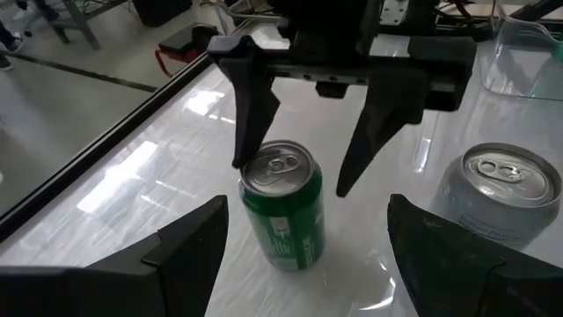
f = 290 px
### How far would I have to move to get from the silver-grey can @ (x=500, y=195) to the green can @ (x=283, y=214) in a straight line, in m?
0.136

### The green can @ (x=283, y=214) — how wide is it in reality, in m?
0.058

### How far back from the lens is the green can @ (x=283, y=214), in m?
0.199

